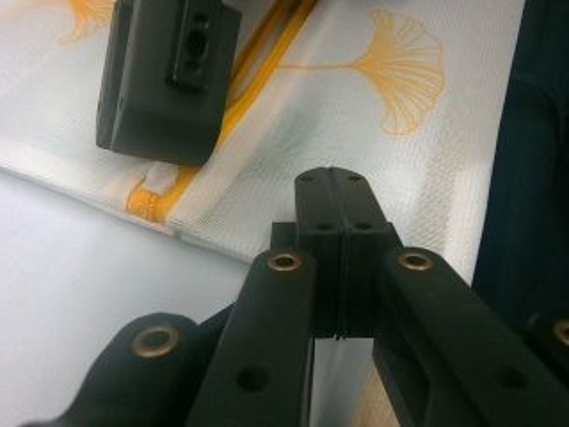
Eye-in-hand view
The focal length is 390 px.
Input: Is the spot at x=262, y=201 farther from the camera than the spot at x=431, y=57, or is it the other way around?
[A] the spot at x=431, y=57
[B] the spot at x=262, y=201
Output: A
Input: Which one is less deep in the scene, the spot at x=290, y=267 or the spot at x=392, y=48?
[A] the spot at x=290, y=267
[B] the spot at x=392, y=48
Output: A
Input: what is distance of the spot at x=370, y=93 to the camera
[A] 272 millimetres
[B] 134 millimetres
[C] 552 millimetres
[D] 66 millimetres
Output: B
Input: Can you tell how far the spot at x=265, y=411 is from the camera?
[A] 40 millimetres
[B] 79 millimetres
Output: A
Input: Determine the distance from the spot at x=224, y=45 to the spot at x=392, y=48.
[A] 71 millimetres
[B] 33 millimetres
Output: A
Input: How far away from the viewer does the spot at x=224, y=45 sit?
[A] 104 millimetres
[B] 67 millimetres
Output: A
Input: Determine the distance from the spot at x=431, y=57 to the spot at x=262, y=201.
[A] 86 millimetres
[B] 166 millimetres
[C] 321 millimetres
Output: A
